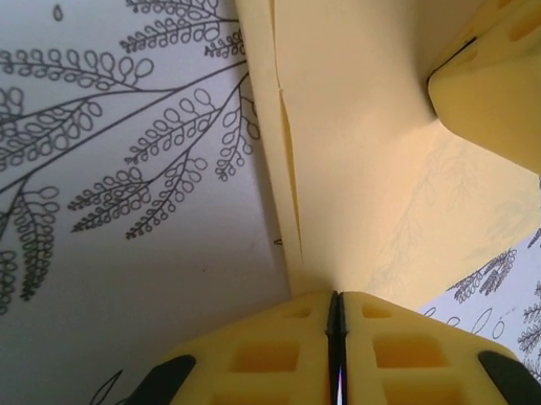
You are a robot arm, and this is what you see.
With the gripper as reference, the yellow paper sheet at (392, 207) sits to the right.
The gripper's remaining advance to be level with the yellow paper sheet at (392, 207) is 0.7 in.
